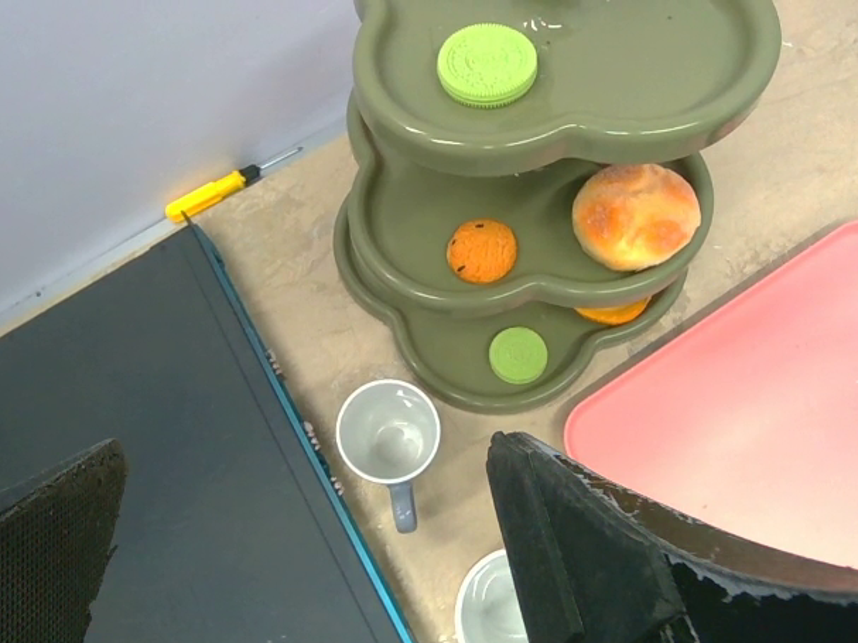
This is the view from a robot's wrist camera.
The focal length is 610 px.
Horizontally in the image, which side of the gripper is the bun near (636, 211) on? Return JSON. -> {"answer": "right"}
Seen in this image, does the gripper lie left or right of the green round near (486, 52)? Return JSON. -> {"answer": "left"}
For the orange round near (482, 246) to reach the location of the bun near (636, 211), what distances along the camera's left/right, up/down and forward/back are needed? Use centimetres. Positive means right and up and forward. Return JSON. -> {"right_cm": 7.6, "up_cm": 1.4, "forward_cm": -3.6}
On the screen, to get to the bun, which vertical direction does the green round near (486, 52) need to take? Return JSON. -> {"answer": "down"}
